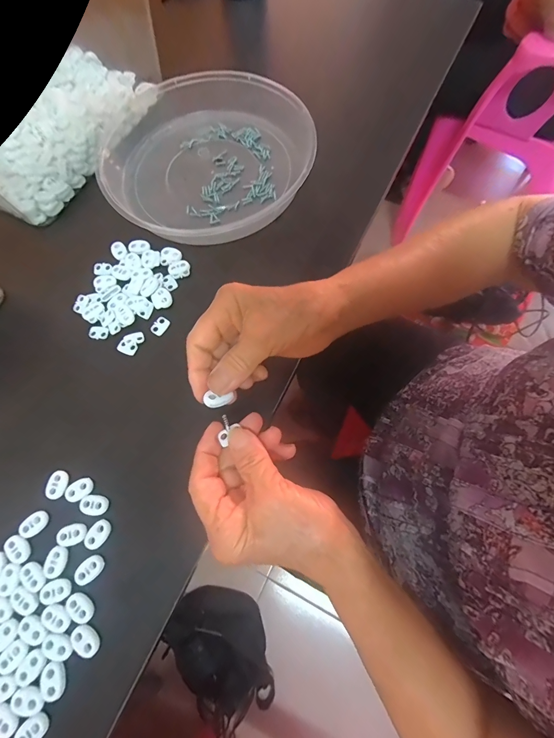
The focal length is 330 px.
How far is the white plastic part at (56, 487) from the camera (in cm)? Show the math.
Edge pixels: (63, 470), (49, 499)
True size ≈ 2.7 cm
Size in the image = √((63 - 49)² + (499 - 470)²) = 32 px
Depth = focal length · true size / size in the image = 330 · 2.7 / 32 = 27.8 cm
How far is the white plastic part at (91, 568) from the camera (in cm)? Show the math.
Edge pixels: (102, 557), (76, 583)
True size ≈ 2.8 cm
Size in the image = √((102 - 76)² + (583 - 557)²) = 37 px
Depth = focal length · true size / size in the image = 330 · 2.8 / 37 = 25.0 cm
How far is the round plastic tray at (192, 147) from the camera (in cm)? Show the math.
Edge pixels: (99, 156), (315, 156)
True size ≈ 24.9 cm
Size in the image = 315 - 99 = 216 px
Depth = focal length · true size / size in the image = 330 · 24.9 / 216 = 38.0 cm
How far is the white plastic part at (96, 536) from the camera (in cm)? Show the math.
Edge pixels: (107, 520), (88, 549)
True size ≈ 2.8 cm
Size in the image = √((107 - 88)² + (549 - 520)²) = 35 px
Depth = focal length · true size / size in the image = 330 · 2.8 / 35 = 26.4 cm
